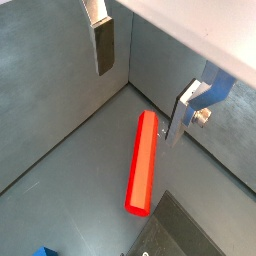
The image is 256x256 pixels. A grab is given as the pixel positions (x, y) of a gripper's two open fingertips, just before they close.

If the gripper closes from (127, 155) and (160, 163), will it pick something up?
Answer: Yes

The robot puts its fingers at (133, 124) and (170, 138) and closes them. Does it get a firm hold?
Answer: No

